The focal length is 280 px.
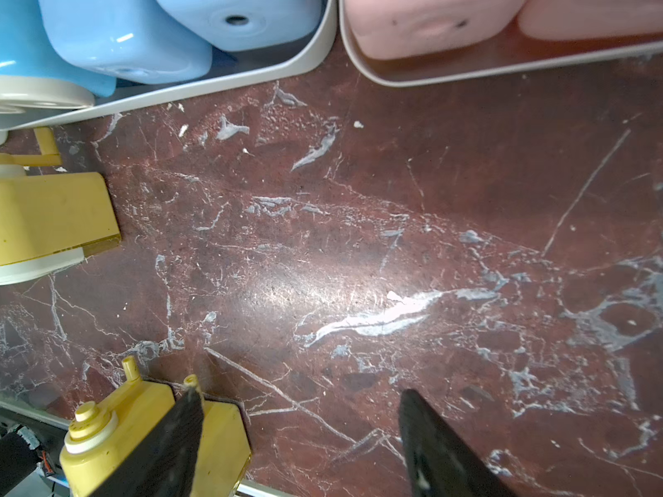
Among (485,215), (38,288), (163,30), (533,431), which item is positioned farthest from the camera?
(38,288)

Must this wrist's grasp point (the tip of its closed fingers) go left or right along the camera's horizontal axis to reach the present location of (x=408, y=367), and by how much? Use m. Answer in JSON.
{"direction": "right", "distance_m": 0.062}

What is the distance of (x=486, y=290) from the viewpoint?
173mm

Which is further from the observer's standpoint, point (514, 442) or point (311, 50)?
point (514, 442)

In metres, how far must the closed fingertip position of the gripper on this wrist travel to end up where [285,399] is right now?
0.16

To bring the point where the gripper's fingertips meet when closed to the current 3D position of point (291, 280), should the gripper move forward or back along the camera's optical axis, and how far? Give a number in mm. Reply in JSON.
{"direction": "forward", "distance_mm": 105}

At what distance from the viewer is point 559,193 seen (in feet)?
0.50

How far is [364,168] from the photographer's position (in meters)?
0.17

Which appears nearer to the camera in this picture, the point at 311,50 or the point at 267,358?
the point at 311,50

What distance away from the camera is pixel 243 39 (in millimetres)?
117

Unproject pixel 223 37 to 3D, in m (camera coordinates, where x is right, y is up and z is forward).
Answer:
(-0.047, 0.084, 0.114)

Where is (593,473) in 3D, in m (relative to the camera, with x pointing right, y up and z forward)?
(0.154, -0.126, 0.189)

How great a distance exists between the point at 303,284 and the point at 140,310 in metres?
0.17

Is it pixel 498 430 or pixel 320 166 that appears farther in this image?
pixel 498 430

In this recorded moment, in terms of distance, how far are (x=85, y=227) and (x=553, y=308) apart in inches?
12.44

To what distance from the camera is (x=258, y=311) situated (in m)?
0.21

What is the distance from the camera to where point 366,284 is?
0.617ft

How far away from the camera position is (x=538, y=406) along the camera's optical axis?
0.607ft

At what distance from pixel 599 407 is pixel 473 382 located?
62 millimetres

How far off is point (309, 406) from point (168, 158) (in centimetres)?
21.2

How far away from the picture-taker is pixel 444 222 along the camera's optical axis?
16.7 cm

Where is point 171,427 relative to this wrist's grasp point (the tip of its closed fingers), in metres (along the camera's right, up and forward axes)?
(-0.033, 0.004, -0.024)

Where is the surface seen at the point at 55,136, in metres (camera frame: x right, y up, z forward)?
(-0.242, 0.092, 0.216)

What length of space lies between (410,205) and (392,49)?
8.0cm

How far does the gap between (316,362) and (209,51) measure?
0.20 metres

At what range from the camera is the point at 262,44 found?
12.4 cm

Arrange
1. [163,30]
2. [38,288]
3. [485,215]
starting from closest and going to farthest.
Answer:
[163,30], [485,215], [38,288]
